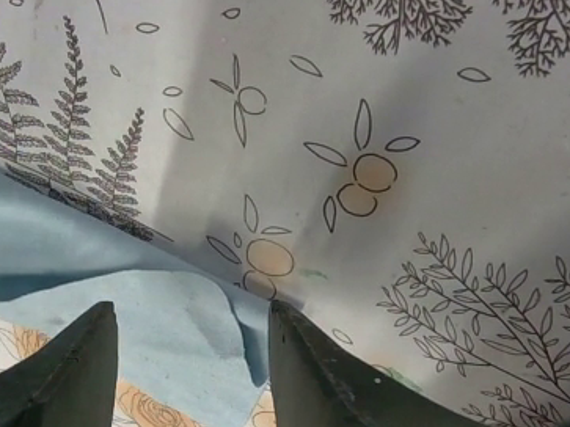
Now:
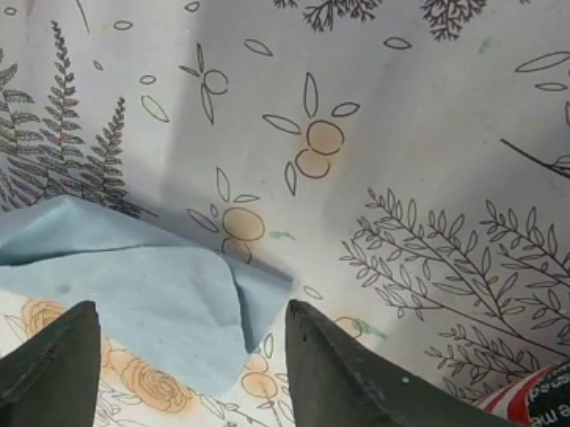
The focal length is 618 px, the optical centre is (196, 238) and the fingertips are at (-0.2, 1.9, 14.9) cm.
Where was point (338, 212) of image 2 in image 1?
[381, 255]
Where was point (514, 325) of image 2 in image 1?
[569, 391]
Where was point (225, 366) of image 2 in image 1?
[237, 403]
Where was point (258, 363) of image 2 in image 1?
[269, 400]
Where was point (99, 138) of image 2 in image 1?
[111, 151]
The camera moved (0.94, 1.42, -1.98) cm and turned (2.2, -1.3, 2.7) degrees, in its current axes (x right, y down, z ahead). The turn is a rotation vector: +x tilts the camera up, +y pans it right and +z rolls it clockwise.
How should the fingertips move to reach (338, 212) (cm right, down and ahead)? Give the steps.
Match in image 1: (381, 255)
Lens distortion: small
Corrected for the turn = (381, 255) rotated by (-2.2, 1.3, -2.7) degrees = (398, 270)
Disparity in x = 398 - 338 = 60 px
Pixels from centre = 398 - 196 = 202 px
Depth = (focal length * move right - pixels from centre * move ahead) / disparity = (618 * 0.94 - 202 * (-1.98)) / 60 = (580.92 - (-399.96)) / 60 = 980.88 / 60 = 16.3 cm
Right of the camera = (x - centre x) * depth / focal length = (338 - 196) * 16.3 / 618 = 3.7 cm
Down from the camera = (y - centre y) * depth / focal length = (212 - 238) * 16.3 / 618 = -0.7 cm
Offset = (right, down, depth) - fingertips = (3.7, -0.7, 16.3) - (-0.2, 1.9, 14.9) = (3.9, -2.6, 1.4) cm
Between the fingers? no
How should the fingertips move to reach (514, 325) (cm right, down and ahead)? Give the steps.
Match in image 1: (569, 391)
Lens distortion: small
Corrected for the turn = (569, 391) rotated by (-2.2, 1.3, -2.7) degrees = (600, 400)
Disparity in x = 600 - 514 = 86 px
Pixels from centre = 600 - 196 = 404 px
Depth = (focal length * move right - pixels from centre * move ahead) / disparity = (618 * 0.94 - 404 * (-1.98)) / 86 = (580.92 - (-799.92)) / 86 = 1380.84 / 86 = 16.1 cm
Right of the camera = (x - centre x) * depth / focal length = (514 - 196) * 16.1 / 618 = 8.3 cm
Down from the camera = (y - centre y) * depth / focal length = (325 - 238) * 16.1 / 618 = 2.3 cm
Offset = (right, down, depth) - fingertips = (8.3, 2.3, 16.1) - (-0.2, 1.9, 14.9) = (8.5, 0.4, 1.2) cm
Between the fingers? no
